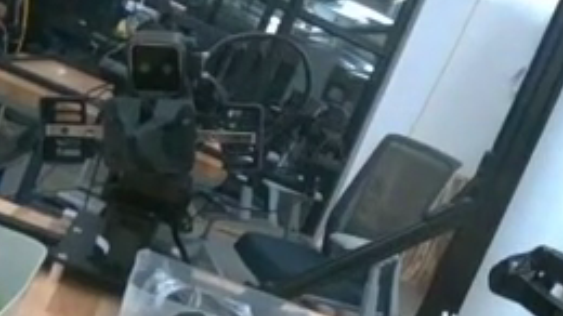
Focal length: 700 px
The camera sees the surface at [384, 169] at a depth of 2.97 m.
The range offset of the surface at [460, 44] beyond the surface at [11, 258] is 4.02 m.
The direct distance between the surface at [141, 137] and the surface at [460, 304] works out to 0.44 m.
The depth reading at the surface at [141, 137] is 0.54 m.
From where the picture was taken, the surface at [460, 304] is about 0.79 m away.
